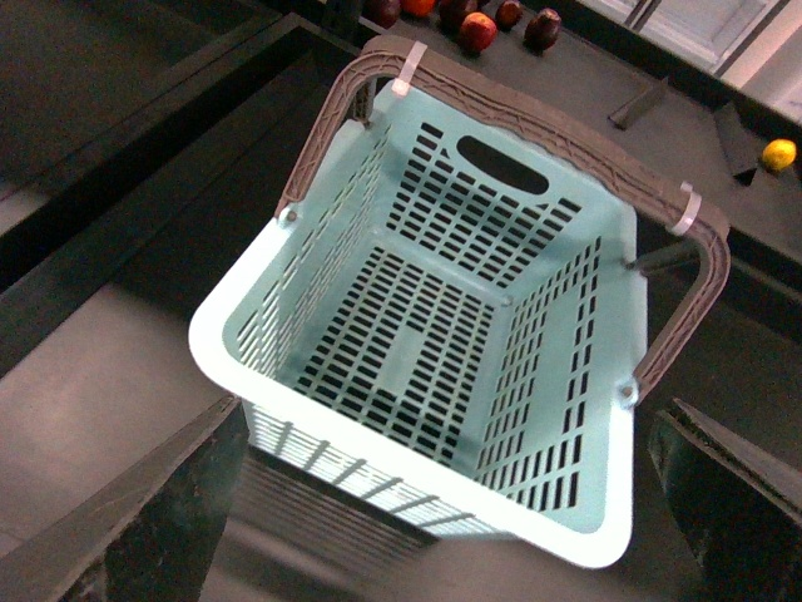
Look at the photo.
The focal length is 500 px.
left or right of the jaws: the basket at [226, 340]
My answer: left.
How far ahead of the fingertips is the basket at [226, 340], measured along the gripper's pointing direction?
The basket at [226, 340] is 0.165 meters ahead.
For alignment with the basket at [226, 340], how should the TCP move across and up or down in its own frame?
Move 0.110 meters left and 0.094 meters down.
